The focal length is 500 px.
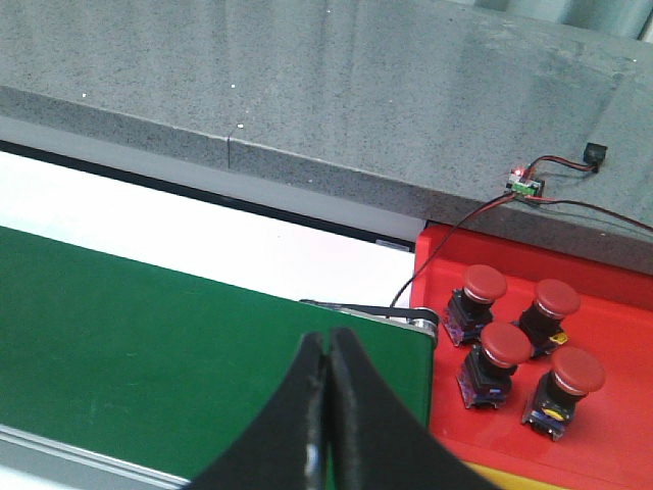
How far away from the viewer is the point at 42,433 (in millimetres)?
302

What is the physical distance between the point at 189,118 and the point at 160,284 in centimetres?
21.0

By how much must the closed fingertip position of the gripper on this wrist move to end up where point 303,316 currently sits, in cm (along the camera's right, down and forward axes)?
(-1.8, 3.3, 27.1)

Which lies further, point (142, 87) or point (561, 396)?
point (142, 87)

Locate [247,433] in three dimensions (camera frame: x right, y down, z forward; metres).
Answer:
(-0.011, 0.029, 0.074)

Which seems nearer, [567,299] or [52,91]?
[567,299]

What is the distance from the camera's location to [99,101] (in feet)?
1.744

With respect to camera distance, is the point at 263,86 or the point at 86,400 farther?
the point at 263,86

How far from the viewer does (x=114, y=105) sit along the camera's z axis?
530 mm

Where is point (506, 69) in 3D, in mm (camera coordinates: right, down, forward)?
(268, -239, 740)

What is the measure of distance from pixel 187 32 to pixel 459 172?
42.6 centimetres

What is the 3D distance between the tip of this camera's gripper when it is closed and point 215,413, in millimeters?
234

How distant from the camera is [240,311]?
0.383 meters

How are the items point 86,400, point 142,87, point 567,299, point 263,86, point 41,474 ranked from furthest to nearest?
1. point 263,86
2. point 142,87
3. point 567,299
4. point 41,474
5. point 86,400

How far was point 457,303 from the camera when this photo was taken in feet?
1.501

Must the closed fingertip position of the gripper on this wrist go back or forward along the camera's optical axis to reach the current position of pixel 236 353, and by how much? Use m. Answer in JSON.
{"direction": "forward", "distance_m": 0.240}

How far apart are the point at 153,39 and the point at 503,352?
568mm

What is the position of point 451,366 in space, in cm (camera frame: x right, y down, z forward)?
(11.5, 11.9, 45.1)

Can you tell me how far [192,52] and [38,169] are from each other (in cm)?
23.4

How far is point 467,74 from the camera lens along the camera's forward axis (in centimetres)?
71.2

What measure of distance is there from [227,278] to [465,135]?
0.314 meters

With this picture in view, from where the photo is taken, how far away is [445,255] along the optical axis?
54.9 cm

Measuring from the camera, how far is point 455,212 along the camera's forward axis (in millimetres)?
504

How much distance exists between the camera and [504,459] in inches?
14.31

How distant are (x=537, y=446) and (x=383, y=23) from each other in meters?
0.660

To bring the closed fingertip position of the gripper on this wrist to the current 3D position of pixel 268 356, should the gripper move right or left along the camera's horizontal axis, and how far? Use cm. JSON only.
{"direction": "left", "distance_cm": 4.2}

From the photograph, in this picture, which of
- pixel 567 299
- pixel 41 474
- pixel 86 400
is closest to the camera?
pixel 86 400
